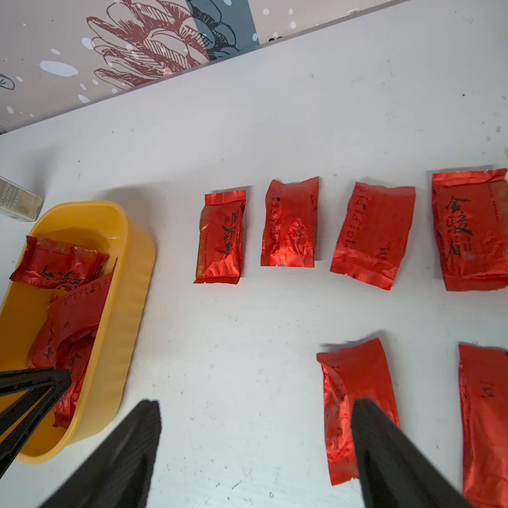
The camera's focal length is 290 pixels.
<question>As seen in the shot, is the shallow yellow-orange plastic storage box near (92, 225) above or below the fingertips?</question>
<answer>above</answer>
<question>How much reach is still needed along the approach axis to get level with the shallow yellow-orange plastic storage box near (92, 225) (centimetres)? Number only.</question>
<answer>28.2</answer>
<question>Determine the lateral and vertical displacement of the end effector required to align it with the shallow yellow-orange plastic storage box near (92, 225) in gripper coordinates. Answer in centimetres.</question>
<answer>left by 21.1; down by 4.9</answer>
